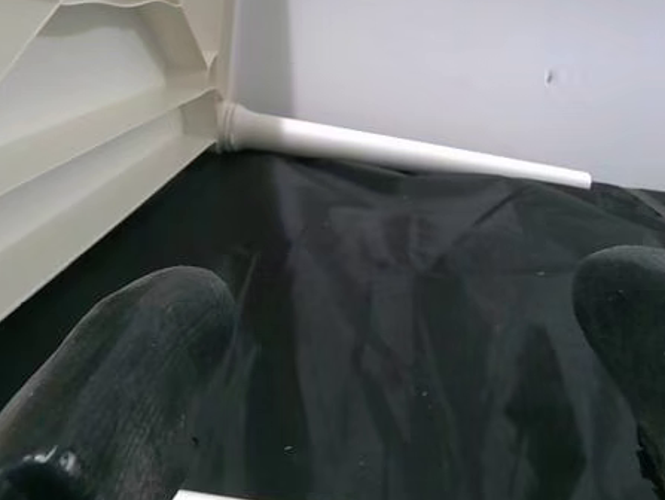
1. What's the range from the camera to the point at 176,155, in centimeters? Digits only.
53.0
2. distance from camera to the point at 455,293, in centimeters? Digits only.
41.7
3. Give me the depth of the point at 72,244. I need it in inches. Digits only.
14.3
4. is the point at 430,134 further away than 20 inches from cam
yes
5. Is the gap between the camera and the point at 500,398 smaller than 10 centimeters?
no
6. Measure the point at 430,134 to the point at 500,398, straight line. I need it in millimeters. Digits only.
411
